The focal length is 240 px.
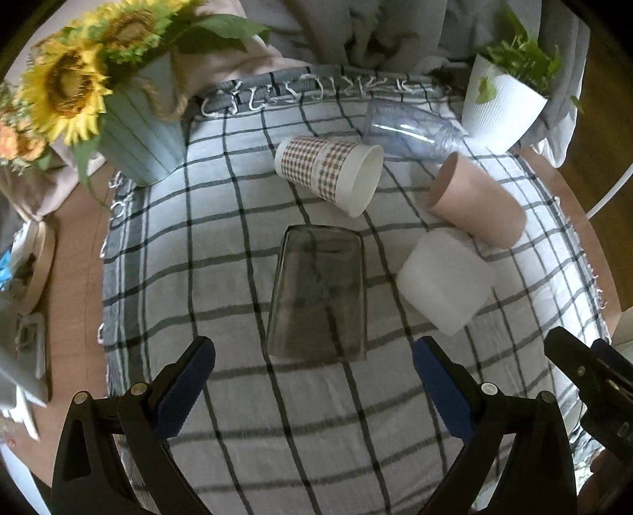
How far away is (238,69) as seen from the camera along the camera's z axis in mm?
289

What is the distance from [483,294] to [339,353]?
12.0cm

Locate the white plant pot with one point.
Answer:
(503, 115)

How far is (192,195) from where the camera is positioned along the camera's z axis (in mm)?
253

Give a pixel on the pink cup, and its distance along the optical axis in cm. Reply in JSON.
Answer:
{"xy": [475, 202], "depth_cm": 18.7}

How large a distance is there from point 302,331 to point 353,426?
0.09 metres

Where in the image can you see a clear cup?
(412,131)

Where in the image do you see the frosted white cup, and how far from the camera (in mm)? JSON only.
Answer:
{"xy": [445, 285], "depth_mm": 153}

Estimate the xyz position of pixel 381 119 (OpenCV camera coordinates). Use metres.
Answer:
(0.078, -0.172, 0.234)

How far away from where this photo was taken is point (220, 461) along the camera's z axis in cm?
14.6

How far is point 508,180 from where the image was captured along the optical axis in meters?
0.28

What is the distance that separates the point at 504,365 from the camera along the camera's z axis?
0.572 ft

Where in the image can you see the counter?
(79,258)

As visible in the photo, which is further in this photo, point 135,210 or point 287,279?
point 135,210

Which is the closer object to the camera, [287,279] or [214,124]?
[287,279]

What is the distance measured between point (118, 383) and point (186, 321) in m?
0.11

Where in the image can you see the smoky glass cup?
(317,293)

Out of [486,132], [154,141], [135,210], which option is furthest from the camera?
[486,132]

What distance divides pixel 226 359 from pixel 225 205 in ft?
0.52

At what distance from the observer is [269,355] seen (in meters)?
0.19

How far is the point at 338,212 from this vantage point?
24.1 cm

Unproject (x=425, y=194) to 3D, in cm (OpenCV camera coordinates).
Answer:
(13.1, -8.7, 25.3)

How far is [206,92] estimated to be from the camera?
11.34 inches
